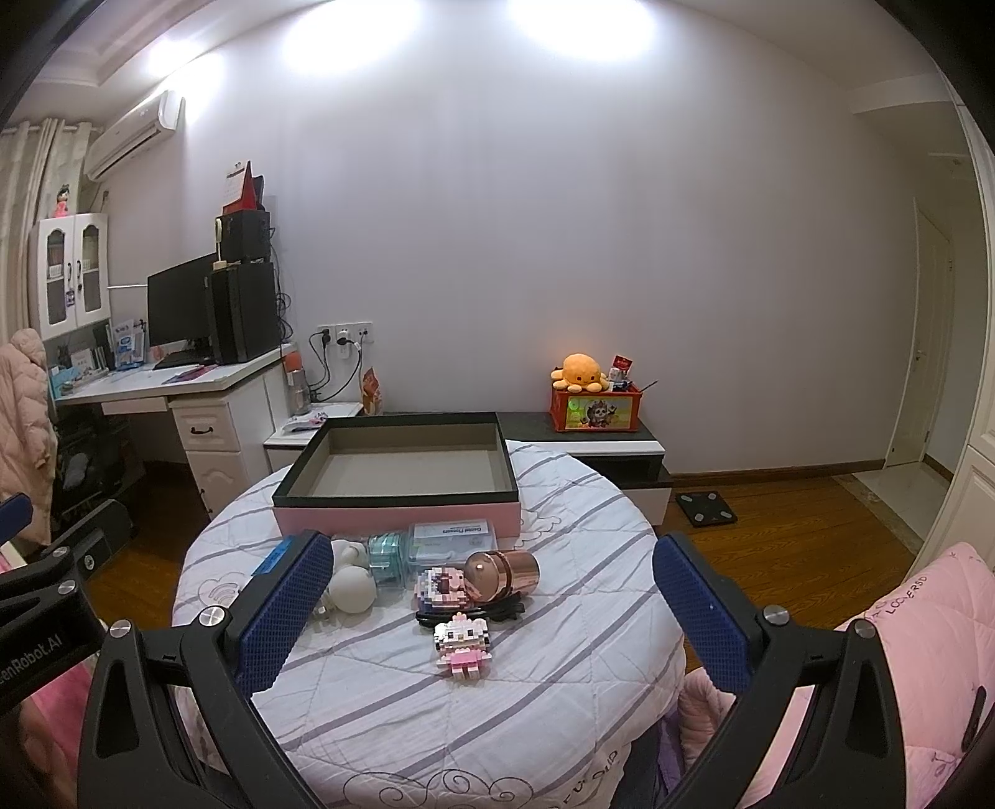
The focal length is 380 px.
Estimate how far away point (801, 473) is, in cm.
174.0
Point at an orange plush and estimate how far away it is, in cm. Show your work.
Position in the image: (582, 374)
Edges: (551, 373), (602, 373)
Span in the image = 602 − 551 = 51 px
Real span ≈ 18.9 cm
Depth = focal length × real span ÷ span in the image = 380 × 18.9 ÷ 51 = 140.8 cm
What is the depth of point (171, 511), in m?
1.45
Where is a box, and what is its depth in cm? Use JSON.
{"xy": [367, 476], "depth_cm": 52.7}
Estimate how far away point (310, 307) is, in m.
1.44
